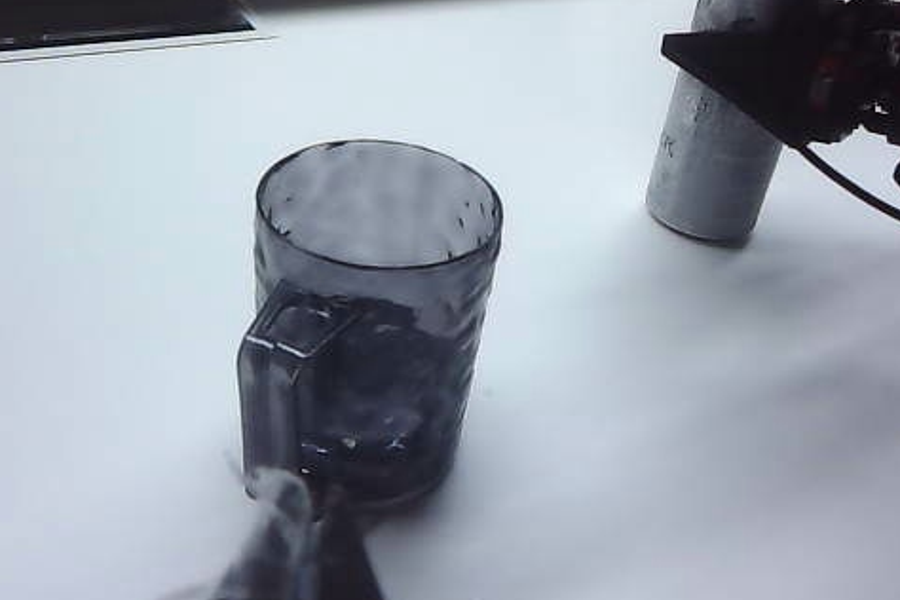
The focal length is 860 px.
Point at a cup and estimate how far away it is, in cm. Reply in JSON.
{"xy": [375, 230], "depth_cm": 30.7}
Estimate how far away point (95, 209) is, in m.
0.42
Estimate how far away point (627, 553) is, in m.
0.28
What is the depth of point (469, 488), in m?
0.29
